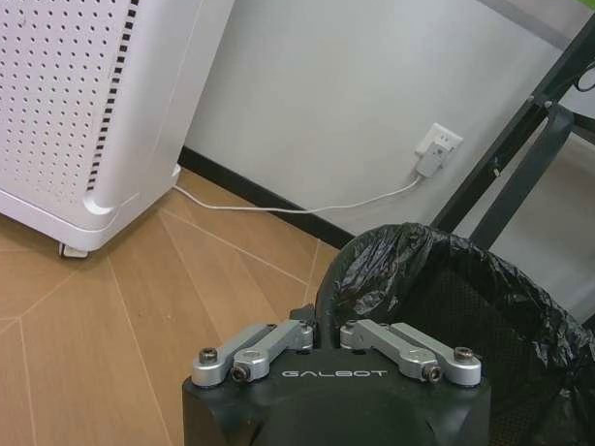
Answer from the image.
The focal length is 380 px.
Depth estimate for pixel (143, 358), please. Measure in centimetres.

It's 57.2 centimetres away.

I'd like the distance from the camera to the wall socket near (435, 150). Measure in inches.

Roughly 36.7 inches from the viewpoint.

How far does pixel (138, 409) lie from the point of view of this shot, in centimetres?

About 51.0 centimetres from the camera.

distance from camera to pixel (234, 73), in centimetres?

Estimated at 95.8 centimetres.

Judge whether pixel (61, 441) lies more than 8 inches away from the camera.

yes

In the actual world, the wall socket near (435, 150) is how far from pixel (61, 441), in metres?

About 0.897 metres apart.

